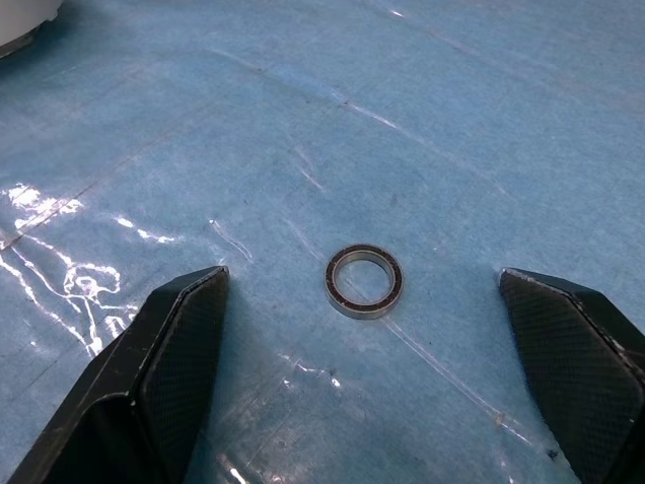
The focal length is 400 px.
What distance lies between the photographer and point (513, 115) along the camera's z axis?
0.156 meters

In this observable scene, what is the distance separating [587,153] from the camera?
0.144m

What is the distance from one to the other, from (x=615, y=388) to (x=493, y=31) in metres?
0.181

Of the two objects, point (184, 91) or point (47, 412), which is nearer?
point (47, 412)

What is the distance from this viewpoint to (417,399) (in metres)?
0.093

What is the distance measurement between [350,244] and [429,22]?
0.138 meters

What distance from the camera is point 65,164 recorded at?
0.131 metres

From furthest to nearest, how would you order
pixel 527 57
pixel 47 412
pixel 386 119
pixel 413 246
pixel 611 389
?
pixel 527 57 > pixel 386 119 > pixel 413 246 > pixel 47 412 > pixel 611 389

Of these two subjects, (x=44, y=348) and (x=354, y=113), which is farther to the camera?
(x=354, y=113)

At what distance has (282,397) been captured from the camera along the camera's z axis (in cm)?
9.2

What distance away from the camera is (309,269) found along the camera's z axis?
0.365 ft

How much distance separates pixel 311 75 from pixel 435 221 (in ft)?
0.272

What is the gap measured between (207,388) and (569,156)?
5.52 inches

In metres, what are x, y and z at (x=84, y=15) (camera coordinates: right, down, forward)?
(-0.110, -0.105, 0.184)

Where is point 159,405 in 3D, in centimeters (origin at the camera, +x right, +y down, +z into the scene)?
(-2.6, 2.6, 6.4)

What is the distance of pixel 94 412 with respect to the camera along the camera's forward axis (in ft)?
0.185

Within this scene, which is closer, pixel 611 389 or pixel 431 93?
pixel 611 389

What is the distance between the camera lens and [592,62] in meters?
0.181

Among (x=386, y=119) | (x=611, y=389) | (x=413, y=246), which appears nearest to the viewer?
(x=611, y=389)

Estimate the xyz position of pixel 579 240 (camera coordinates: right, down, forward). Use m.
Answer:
(0.077, 0.000, 0.121)

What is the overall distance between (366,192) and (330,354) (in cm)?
5.4

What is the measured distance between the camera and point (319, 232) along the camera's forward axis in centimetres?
11.9

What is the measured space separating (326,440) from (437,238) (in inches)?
2.51
